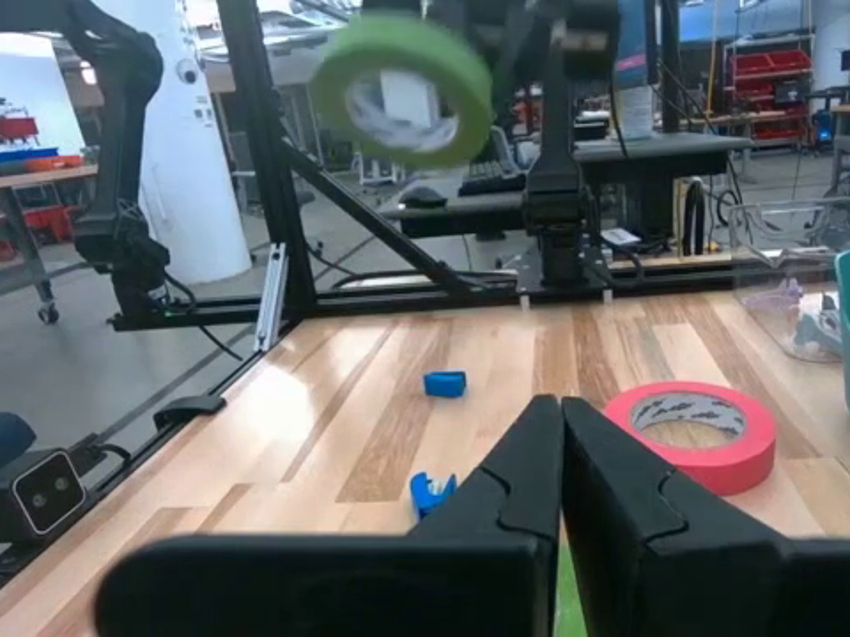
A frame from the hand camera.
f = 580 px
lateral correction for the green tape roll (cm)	left 5.7
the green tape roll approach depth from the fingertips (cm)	31.7
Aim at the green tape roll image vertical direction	up
